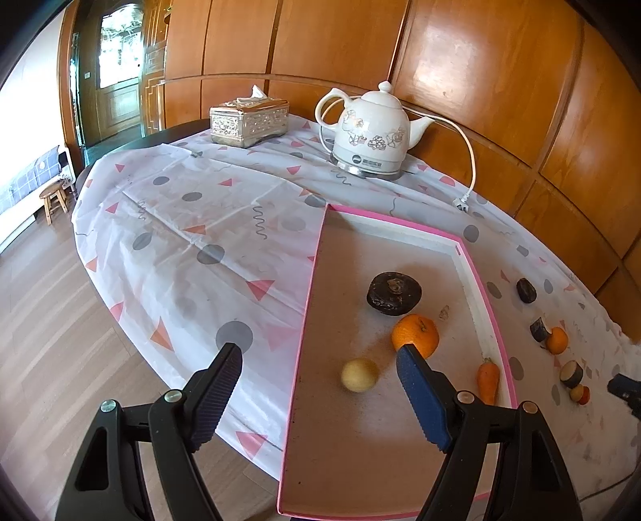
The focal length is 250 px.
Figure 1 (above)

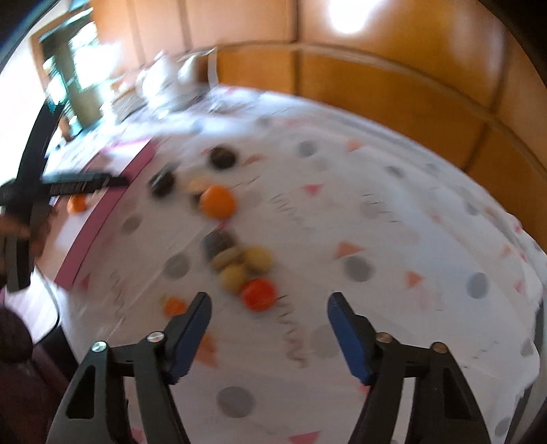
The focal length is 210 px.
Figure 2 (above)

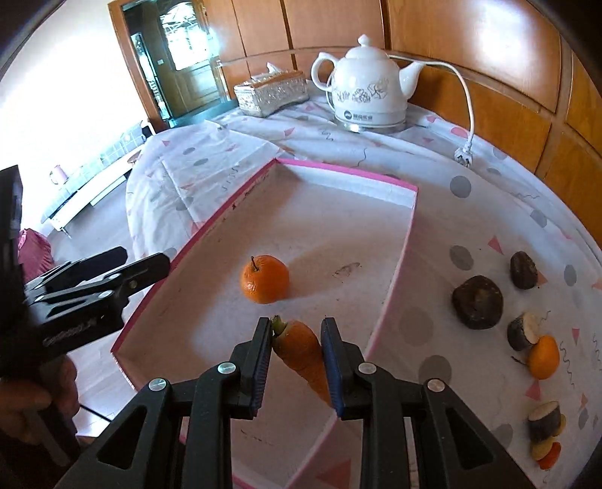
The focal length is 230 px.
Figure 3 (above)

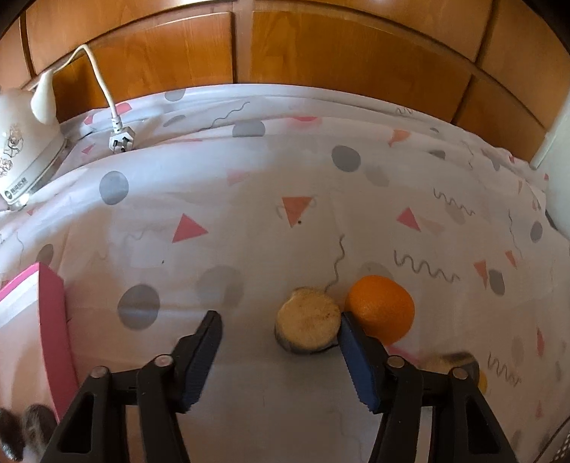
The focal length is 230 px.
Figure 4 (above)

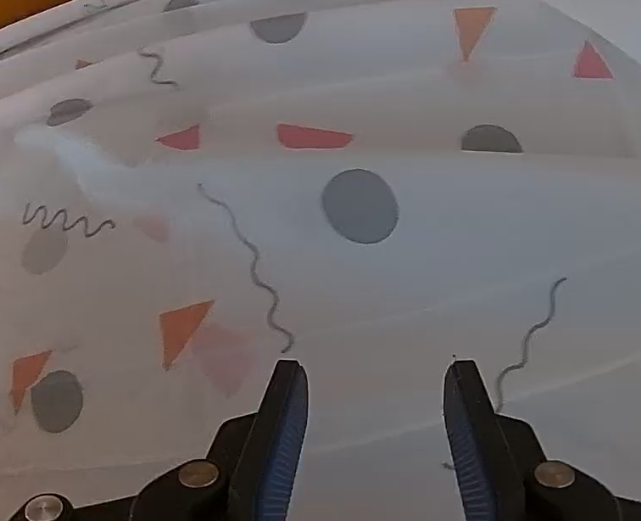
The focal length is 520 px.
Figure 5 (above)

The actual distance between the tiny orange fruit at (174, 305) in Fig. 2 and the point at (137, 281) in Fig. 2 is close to 7cm.
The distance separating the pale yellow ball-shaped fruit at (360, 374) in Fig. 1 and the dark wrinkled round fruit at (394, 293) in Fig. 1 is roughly 8cm.
